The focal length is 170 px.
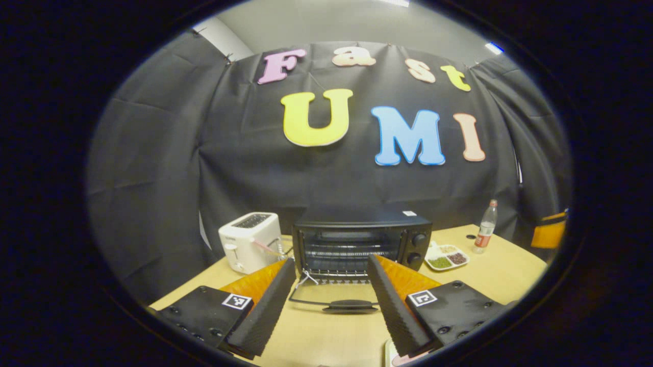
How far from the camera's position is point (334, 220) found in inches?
15.87

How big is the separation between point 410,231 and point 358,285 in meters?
0.221

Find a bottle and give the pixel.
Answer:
[485, 227]

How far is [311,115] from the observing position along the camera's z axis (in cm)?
71.4

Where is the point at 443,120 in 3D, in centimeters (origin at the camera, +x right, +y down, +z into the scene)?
(61.0, -39.1, 63.0)

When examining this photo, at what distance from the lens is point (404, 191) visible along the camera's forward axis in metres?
0.679

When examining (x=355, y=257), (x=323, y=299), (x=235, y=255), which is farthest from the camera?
(x=355, y=257)

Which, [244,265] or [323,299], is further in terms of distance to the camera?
[244,265]

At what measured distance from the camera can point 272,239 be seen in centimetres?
49.5

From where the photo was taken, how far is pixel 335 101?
0.682 m

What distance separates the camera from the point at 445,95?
61.5 cm

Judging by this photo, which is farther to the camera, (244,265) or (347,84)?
(347,84)

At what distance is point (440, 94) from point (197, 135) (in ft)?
4.606

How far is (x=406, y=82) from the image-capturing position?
2.137ft

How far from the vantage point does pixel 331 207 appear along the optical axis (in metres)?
0.551

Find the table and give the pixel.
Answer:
(500, 275)

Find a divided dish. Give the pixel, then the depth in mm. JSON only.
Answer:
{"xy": [446, 256], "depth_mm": 396}

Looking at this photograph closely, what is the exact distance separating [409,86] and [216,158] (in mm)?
1140

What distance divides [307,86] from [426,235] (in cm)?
90.5

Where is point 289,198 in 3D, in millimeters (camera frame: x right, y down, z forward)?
(-172, 62, 727)
